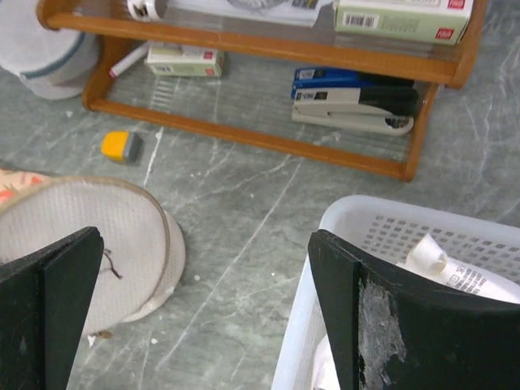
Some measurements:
1. What size is the stapler at (368, 109) along its longest edge? Roughly is fine.
That's around 145 mm.
2. What is the true 3D distance from the white basket at (383, 225) to the stapler at (368, 109)? Roughly is fine.
~156 mm
3. Which is the closer of the two, the white basket at (383, 225) or the stapler at (368, 109)?
It looks like the white basket is nearer.
